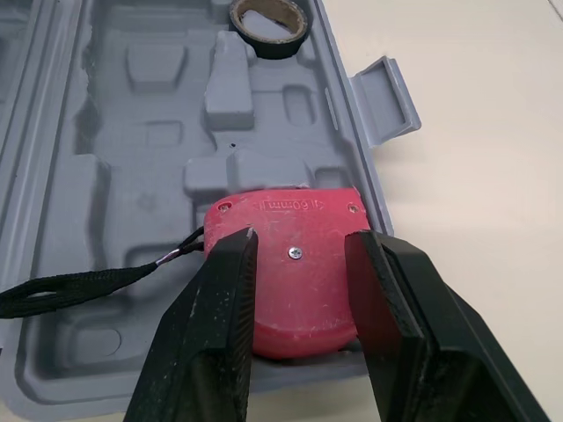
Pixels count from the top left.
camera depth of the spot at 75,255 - 10.8 cm
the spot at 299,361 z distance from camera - 9.8 cm
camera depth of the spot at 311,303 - 9.7 cm
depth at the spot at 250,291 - 8.2 cm
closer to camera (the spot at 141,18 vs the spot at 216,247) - the spot at 216,247
